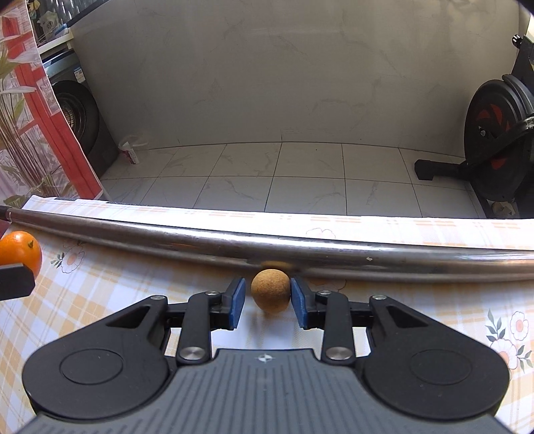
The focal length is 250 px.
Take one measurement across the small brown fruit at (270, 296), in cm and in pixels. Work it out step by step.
Real size ≈ 2.6 cm
Edge pixels: (270, 269), (270, 313)
Size in pixels = 313 - 269 = 44 px
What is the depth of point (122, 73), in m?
1.015
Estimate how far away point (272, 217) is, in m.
0.241
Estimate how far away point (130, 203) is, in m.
1.086
